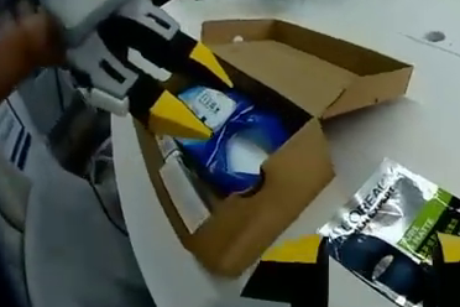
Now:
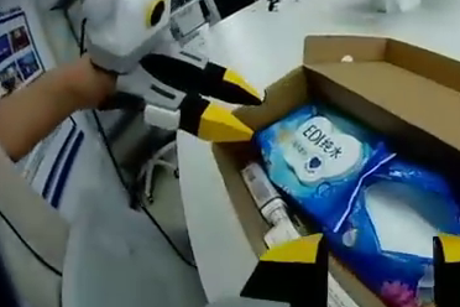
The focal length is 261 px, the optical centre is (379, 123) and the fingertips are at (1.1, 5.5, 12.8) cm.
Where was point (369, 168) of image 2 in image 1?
[232, 117]
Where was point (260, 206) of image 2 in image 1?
[164, 156]
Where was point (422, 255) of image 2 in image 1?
[253, 173]
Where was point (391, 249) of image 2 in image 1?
[236, 170]
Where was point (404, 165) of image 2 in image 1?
[257, 113]
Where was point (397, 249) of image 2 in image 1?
[240, 170]
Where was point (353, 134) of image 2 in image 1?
[230, 96]
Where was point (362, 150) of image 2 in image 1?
[234, 106]
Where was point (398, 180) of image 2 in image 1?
[251, 124]
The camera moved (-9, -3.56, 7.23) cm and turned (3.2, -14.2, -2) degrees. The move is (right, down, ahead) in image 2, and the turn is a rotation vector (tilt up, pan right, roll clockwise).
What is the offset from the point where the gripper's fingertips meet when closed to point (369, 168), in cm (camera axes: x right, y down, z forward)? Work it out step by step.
In image 1: (232, 117)
Lens distortion: too large to triangulate
Estimated depth ≈ 23.0 cm
Right of the camera = (x − centre x) × depth / focal length = (369 − 379) × 23.0 / 261 = -0.9 cm
Down from the camera = (y − centre y) × depth / focal length = (168 − 123) × 23.0 / 261 = 4.0 cm
From the fingertips = (right, down, depth) − fingertips = (-0.9, 4.0, 23.0) − (1.1, 5.5, 12.8) = (-2.0, -1.5, 10.2) cm
Between the fingers? no
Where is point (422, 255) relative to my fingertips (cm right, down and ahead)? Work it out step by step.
In image 1: (253, 173)
Lens distortion: too large to triangulate
Estimated depth ≈ 16.6 cm
Right of the camera ≈ 3.0 cm
Down from the camera ≈ 9.4 cm
From the fingertips = (right, down, depth) − fingertips = (3.0, 9.4, 16.6) − (1.1, 5.5, 12.8) = (1.9, 3.9, 3.8) cm
Between the fingers? no
